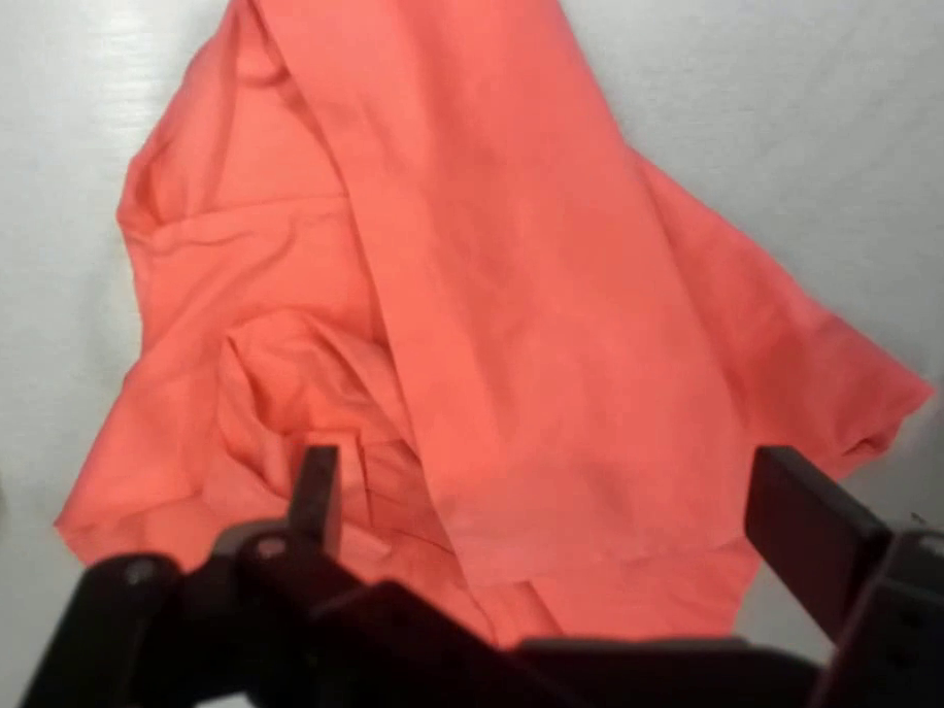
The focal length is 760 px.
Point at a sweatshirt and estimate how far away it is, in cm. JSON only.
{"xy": [536, 340], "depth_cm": 33.2}
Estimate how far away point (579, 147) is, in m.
0.33
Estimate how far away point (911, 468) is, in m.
0.39
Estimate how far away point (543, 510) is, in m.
0.35
